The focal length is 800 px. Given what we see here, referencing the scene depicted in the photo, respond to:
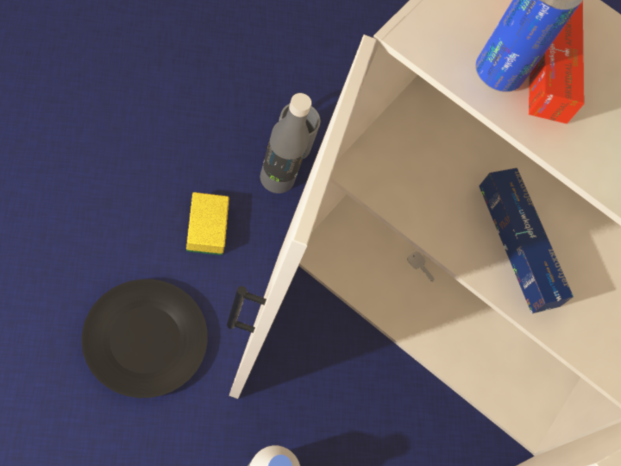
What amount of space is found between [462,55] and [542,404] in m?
0.680

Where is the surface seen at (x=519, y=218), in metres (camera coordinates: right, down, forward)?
(0.272, -0.019, 1.040)

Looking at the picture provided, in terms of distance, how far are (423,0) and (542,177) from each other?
1.264 feet

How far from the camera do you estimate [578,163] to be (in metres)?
0.793

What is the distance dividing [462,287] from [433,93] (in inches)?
14.11

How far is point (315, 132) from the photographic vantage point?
1331 mm

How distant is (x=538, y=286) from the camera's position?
3.291ft

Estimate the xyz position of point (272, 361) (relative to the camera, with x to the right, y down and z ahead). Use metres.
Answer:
(-0.059, 0.198, 1.236)

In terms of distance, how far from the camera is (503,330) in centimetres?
132.3

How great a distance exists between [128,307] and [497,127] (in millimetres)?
668

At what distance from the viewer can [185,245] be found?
1.289 meters

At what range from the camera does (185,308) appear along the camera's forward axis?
1232 millimetres

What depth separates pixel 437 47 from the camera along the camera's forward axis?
82.3cm

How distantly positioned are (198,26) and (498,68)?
82.8 centimetres

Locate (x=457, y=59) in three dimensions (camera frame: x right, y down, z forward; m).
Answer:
(0.151, -0.179, 0.821)

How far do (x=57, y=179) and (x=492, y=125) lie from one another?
773mm

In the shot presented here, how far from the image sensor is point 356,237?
4.411ft

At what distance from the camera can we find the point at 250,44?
4.868 feet
